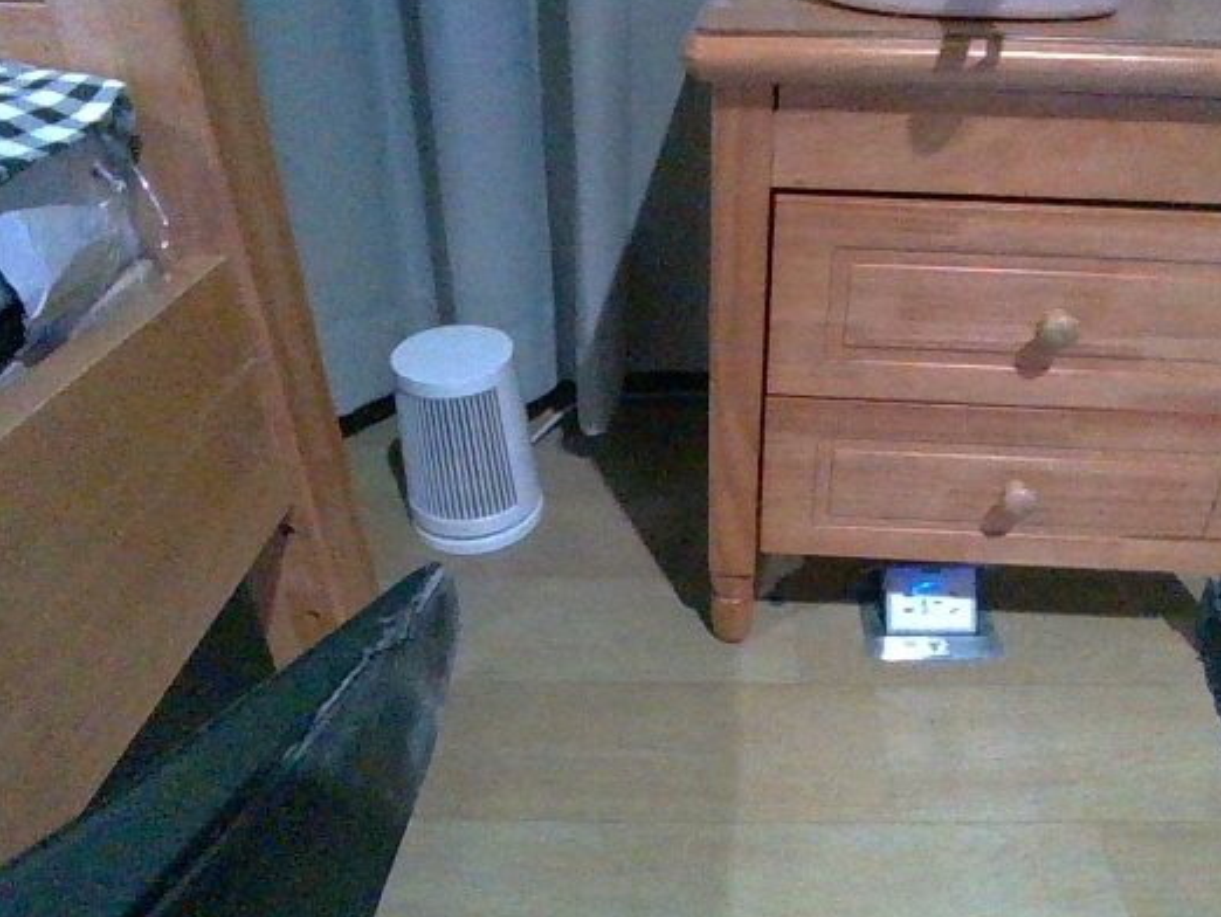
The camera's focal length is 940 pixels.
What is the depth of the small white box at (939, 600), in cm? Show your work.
Physical size ~ 7.9 cm
Edge pixels: (885, 600), (976, 600)
Size in pixels = 976 - 885 = 91 px
Depth = focal length * physical size / size in pixels = 940 * 7.9 / 91 = 81.6 cm
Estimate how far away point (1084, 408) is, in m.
0.652
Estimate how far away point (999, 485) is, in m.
0.692
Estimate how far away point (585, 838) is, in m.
0.642
